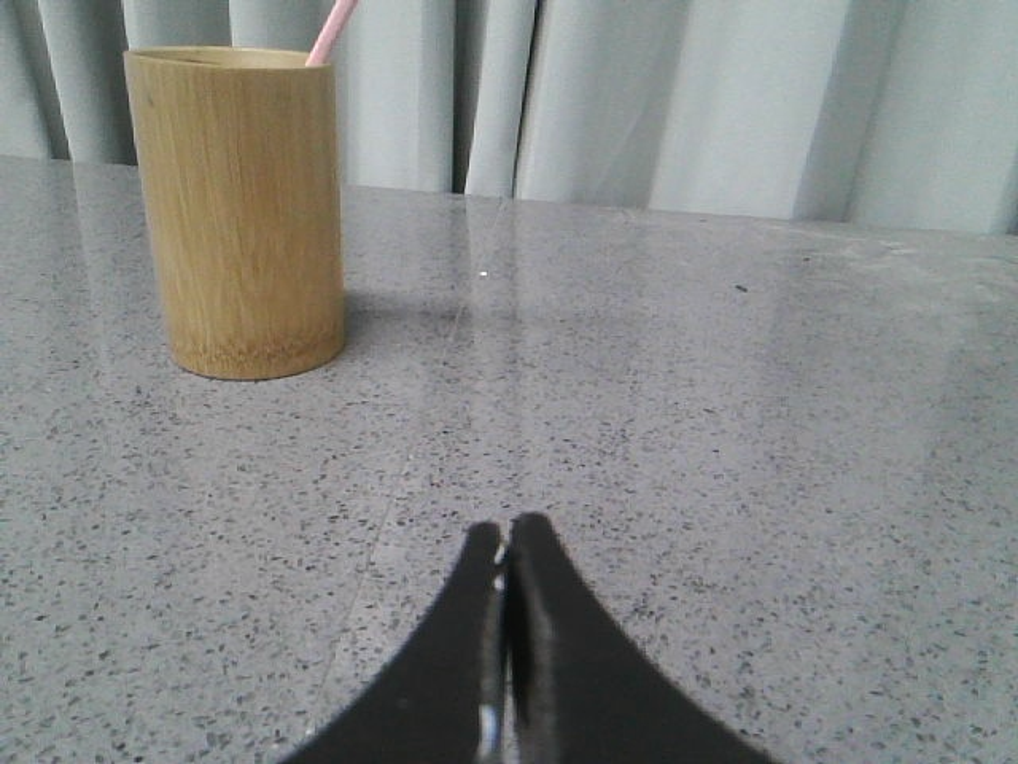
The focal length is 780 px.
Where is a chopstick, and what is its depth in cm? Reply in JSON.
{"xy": [330, 29], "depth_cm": 31.3}
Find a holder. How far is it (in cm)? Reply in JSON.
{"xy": [240, 212], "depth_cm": 30.6}
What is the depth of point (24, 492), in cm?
26.0
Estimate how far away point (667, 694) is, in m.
0.070
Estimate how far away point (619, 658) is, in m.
0.076
